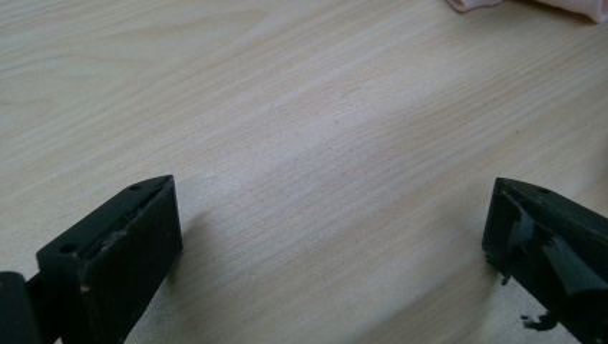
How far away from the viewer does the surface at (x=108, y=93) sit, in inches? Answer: 4.9
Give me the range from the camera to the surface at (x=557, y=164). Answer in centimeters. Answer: 10.8
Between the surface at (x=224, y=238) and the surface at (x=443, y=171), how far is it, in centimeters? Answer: 7.7
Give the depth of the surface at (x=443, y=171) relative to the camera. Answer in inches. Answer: 4.2
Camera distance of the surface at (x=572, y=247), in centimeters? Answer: 6.1
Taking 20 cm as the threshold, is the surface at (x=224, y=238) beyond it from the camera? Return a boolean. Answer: False
